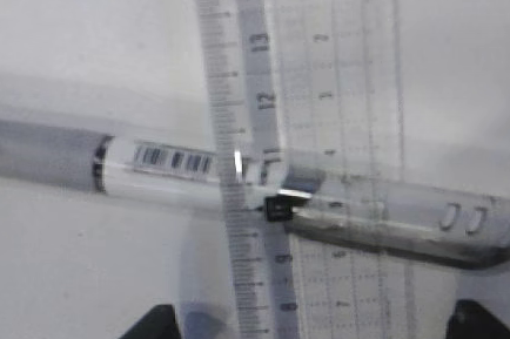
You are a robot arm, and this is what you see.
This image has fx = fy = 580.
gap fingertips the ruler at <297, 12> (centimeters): 6.2
